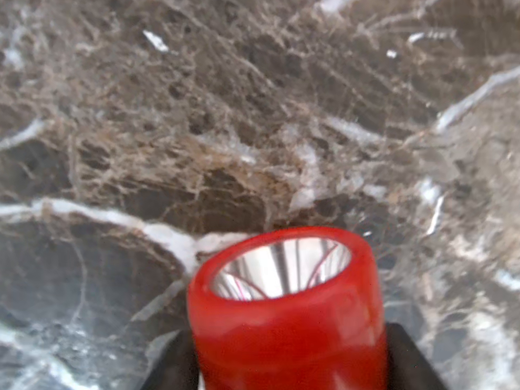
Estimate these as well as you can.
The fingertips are 16mm off the table.
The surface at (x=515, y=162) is 0mm above the table.
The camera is 107mm above the table.
